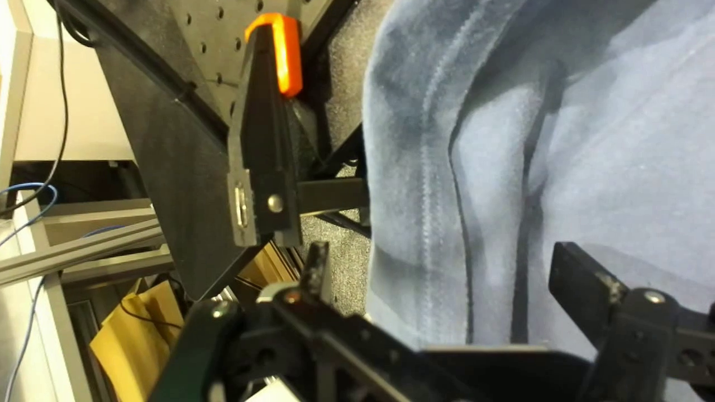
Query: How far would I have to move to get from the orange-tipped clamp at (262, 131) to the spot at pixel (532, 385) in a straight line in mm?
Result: 145 mm
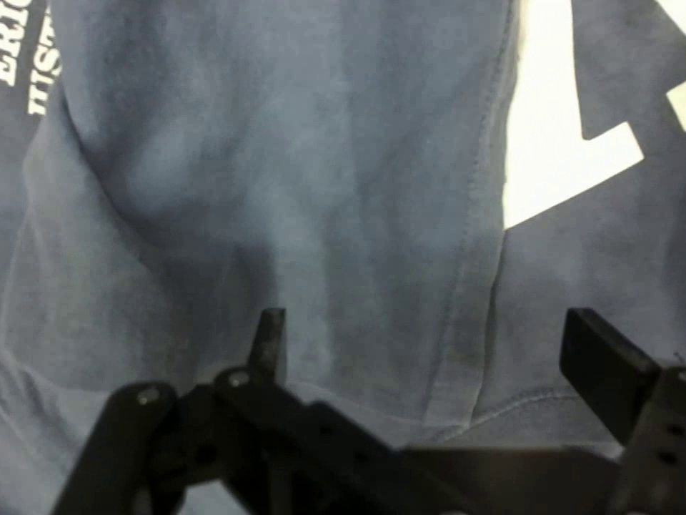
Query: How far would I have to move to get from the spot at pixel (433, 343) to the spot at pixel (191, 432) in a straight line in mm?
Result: 105 mm
